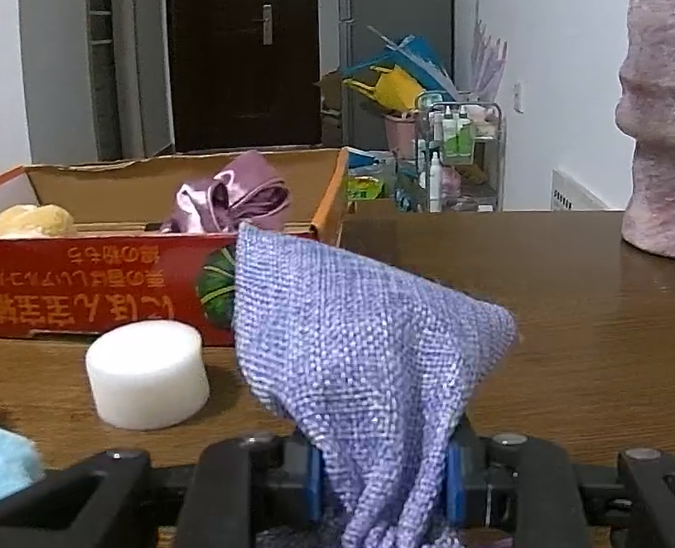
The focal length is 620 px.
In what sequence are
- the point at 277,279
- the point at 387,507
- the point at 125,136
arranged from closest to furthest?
the point at 387,507 < the point at 277,279 < the point at 125,136

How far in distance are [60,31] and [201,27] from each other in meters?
1.78

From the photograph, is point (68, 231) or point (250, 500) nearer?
point (250, 500)

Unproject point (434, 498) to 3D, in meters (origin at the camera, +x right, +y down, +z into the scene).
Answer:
(0.017, 0.041, 0.105)

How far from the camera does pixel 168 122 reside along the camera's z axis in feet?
15.04

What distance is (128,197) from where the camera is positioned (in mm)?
552

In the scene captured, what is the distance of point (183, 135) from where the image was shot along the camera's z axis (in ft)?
15.43

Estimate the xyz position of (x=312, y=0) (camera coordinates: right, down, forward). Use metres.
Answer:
(-0.211, -2.048, 4.313)

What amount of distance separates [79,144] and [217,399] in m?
3.22

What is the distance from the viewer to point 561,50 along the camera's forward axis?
1326 millimetres

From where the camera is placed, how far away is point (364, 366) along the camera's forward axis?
113 millimetres

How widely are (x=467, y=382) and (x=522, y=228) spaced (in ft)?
1.42

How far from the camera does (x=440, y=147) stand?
75.70 inches

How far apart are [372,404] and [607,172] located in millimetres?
1155

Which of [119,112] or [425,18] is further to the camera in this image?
[119,112]

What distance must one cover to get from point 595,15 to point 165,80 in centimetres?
395.7

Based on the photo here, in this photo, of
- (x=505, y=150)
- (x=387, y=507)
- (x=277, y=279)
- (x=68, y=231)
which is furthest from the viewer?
(x=505, y=150)

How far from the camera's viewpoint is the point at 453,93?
220.4 cm

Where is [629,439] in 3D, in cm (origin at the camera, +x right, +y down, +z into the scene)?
(13.1, 7.6, 25.0)

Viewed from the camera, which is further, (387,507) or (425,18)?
(425,18)

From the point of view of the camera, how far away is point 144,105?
3976mm

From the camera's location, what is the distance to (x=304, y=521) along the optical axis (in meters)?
0.10

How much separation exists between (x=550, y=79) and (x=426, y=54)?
3.811ft
